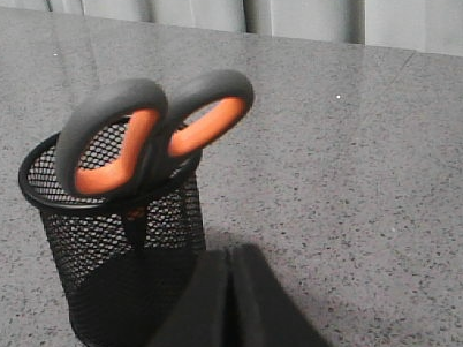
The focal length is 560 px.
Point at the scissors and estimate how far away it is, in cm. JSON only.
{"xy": [157, 143], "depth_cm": 21.5}
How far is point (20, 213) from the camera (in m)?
0.40
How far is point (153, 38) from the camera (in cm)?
72.6
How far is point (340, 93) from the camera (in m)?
0.54
